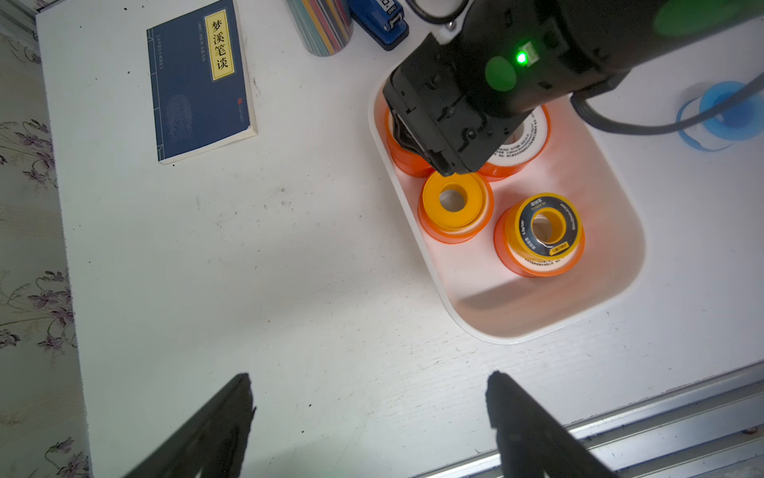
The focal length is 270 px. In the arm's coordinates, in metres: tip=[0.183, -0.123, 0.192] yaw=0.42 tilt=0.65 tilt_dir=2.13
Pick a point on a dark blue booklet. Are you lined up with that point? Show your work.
Dark blue booklet: at (197, 62)
Where the gripper would land if lowered vertically: (397, 320)
Offset right in the image: about -0.251 m
Offset up in the image: about 0.301 m
Image right, in the arm's axes = (cos(yaw), sin(yaw)) = (cos(0.42), sin(0.42)) = (0.913, 0.408)
Image up, in the arm's axes = (-sin(yaw), cos(yaw)) = (-0.408, 0.913)
Move = offset right * image right + offset up * image up = -0.251 * (0.913, 0.408) + 0.301 * (-0.408, 0.913) = (-0.352, 0.172) m
Target = tip + move = (0.183, -0.123) + (-0.352, 0.172) = (-0.169, 0.049) m
Distance to move = sqrt((-0.352)^2 + 0.172^2) = 0.392 m
Lined up (within 0.02 m)? 0.392 >= 0.02, so no
